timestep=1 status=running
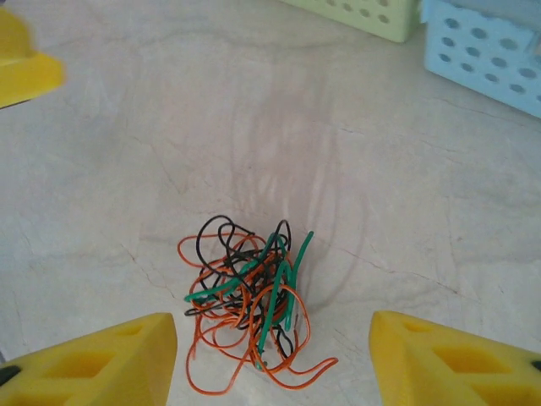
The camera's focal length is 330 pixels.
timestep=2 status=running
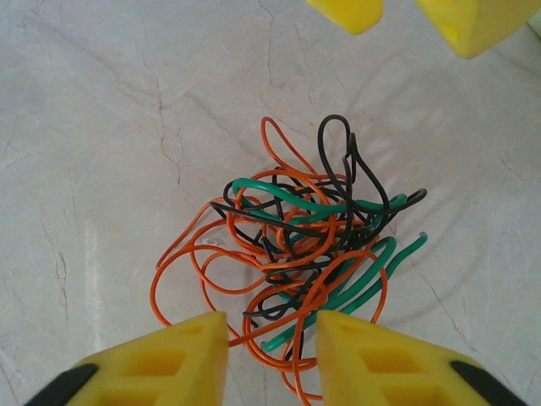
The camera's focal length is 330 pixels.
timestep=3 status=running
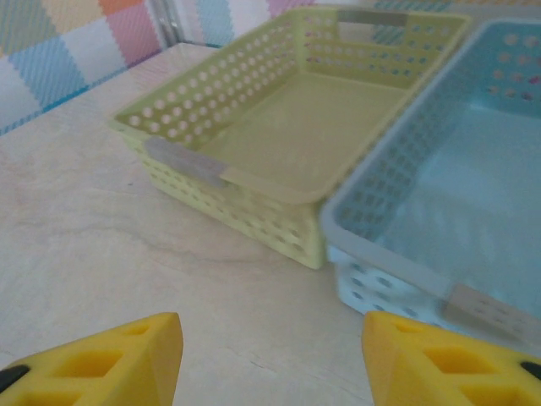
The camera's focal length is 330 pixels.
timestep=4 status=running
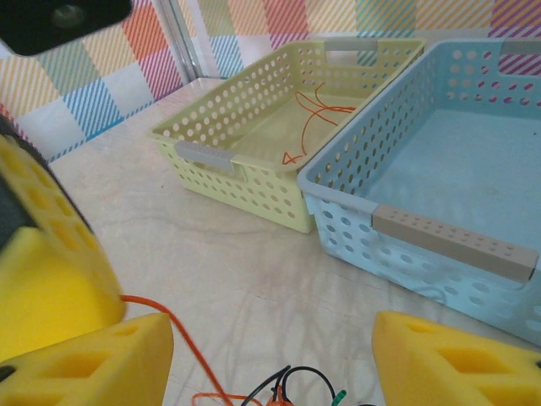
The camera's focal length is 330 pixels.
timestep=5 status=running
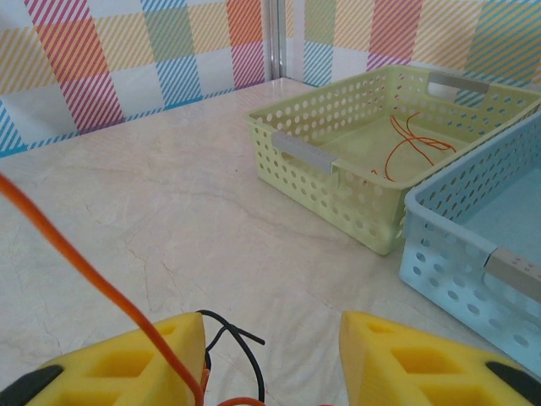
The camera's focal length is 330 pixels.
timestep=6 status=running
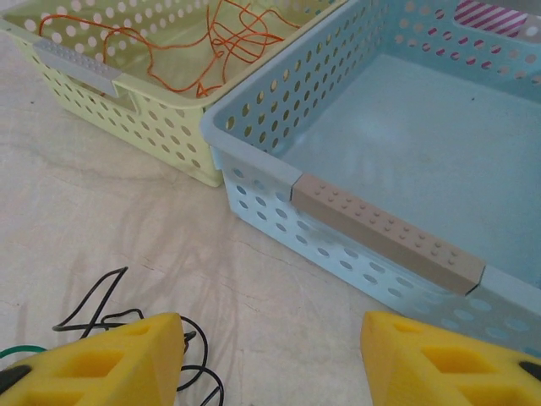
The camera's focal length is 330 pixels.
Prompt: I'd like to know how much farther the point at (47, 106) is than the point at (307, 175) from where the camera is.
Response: By about 17.0 cm.

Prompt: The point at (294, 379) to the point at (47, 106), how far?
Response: 32.6 cm

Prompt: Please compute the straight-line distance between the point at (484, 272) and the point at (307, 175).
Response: My estimate is 7.7 cm.

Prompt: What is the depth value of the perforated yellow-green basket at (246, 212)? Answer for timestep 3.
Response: Close to 23.6 cm.

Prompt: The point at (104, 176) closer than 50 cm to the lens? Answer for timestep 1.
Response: yes

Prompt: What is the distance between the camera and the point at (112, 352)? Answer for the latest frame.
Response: Maybe 7.0 cm.

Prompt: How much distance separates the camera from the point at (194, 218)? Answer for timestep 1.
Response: Estimated at 26.5 cm.

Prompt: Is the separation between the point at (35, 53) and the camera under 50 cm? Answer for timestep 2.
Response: yes

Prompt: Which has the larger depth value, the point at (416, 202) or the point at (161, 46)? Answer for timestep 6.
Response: Farther: the point at (161, 46)

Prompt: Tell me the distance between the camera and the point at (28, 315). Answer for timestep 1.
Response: Roughly 29.9 cm from the viewpoint.

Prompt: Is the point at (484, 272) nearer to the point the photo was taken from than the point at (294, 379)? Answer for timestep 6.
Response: yes

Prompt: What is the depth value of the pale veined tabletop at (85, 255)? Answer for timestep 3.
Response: I'd say 28.6 cm.

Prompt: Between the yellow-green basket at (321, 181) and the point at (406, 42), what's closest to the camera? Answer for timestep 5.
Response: The yellow-green basket at (321, 181) sits closer.

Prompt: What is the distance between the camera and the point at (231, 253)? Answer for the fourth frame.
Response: 31.5 cm or so.

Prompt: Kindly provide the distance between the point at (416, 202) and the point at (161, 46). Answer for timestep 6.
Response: I'd say 32.0 cm.

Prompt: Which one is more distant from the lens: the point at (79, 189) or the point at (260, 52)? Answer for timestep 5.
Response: The point at (260, 52) is further away.

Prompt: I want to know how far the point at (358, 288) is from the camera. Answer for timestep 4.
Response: Looks like 25.6 cm.

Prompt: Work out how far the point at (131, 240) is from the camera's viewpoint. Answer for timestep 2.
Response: Somewhere near 16.2 cm.

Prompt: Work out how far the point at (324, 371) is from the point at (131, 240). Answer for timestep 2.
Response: roughly 11.5 cm

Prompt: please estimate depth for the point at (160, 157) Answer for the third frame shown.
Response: Its depth is about 23.4 cm.

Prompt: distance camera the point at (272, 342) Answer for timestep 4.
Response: It's 23.8 cm away.

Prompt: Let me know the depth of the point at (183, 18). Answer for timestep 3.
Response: 64.8 cm, roughly.

